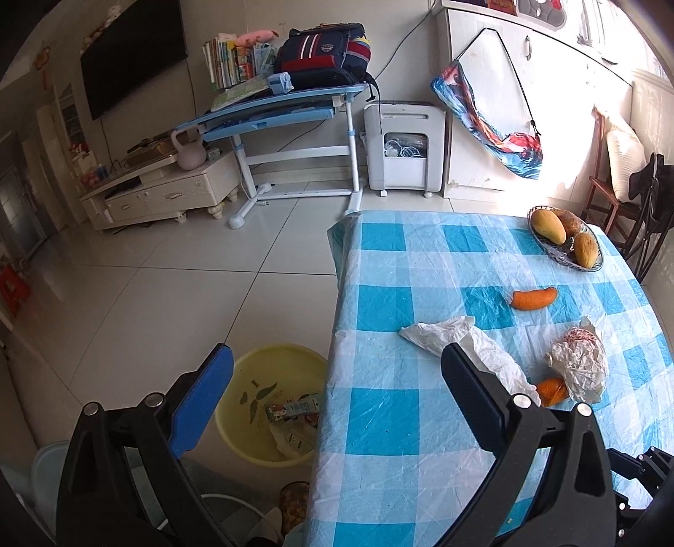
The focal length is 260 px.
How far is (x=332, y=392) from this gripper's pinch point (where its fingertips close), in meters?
0.09

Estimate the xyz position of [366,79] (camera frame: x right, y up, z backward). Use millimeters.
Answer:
(118, 742, -786)

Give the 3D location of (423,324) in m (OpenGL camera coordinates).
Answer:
(0.076, -0.044, -0.213)

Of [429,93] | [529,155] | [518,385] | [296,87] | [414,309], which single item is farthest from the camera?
[429,93]

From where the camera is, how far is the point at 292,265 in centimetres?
97.7

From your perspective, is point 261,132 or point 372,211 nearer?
point 372,211

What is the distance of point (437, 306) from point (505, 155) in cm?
107.9

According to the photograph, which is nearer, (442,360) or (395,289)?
(442,360)

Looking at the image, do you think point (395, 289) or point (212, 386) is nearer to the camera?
point (212, 386)

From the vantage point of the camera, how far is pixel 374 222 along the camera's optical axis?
1.162 feet

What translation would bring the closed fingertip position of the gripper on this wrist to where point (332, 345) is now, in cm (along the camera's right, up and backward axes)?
(-0.3, -3.1, -10.1)

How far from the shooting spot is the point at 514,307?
23.0 cm

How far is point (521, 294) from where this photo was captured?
0.729ft

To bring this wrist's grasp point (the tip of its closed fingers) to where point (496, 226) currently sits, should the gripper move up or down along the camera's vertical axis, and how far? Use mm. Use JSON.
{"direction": "up", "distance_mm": 105}

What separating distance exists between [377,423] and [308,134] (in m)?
1.41

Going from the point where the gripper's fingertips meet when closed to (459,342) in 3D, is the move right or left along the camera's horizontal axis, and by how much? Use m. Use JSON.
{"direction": "right", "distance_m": 0.102}

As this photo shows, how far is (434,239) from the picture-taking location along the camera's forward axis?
0.32 m

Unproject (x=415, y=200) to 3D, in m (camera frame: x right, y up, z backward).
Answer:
(0.400, 0.367, -1.221)

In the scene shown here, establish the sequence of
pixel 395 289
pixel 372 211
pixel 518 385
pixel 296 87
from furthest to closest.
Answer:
1. pixel 296 87
2. pixel 372 211
3. pixel 395 289
4. pixel 518 385

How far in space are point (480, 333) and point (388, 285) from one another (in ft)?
0.37

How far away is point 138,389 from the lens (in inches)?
24.79

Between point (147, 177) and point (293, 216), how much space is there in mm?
1006

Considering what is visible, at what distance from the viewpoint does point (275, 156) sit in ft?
3.97

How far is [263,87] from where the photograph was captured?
81.2cm

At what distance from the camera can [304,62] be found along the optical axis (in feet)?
2.20

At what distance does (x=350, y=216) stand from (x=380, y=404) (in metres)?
0.28

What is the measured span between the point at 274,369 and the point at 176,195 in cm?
124.1
